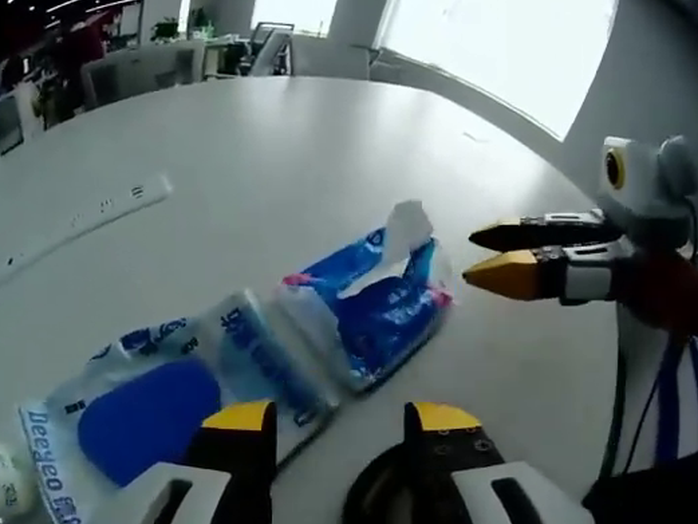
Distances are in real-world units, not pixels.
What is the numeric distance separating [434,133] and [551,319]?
49.7cm

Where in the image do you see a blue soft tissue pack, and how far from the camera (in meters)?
[375, 299], 0.211 meters

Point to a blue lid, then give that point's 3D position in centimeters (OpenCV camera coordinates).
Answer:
(154,406), at (-13.3, 9.7, 14.1)

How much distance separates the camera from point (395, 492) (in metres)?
0.140

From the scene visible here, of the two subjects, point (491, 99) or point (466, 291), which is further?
point (491, 99)

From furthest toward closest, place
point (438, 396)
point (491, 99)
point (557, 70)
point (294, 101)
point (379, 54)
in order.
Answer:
point (379, 54) → point (491, 99) → point (557, 70) → point (294, 101) → point (438, 396)

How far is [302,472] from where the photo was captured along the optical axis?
0.149 m

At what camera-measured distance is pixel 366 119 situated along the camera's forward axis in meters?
0.558

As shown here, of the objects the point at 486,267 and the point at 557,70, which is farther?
the point at 557,70

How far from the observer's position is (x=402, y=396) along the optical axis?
0.652 feet

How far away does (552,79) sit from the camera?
120.7 cm

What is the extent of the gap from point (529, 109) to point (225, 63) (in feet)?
9.500

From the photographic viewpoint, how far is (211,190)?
315 millimetres

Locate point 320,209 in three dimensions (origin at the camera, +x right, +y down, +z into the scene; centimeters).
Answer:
(-3.3, -6.0, 32.4)

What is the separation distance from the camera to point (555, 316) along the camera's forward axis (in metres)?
0.287

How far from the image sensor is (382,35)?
201.6 centimetres

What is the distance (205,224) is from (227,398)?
187 mm

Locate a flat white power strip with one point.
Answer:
(74, 219)

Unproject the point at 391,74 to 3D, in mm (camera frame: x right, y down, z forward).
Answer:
(354, -1596, 2017)

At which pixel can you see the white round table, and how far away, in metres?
(275, 145), 0.411 metres

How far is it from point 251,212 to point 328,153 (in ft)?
0.596
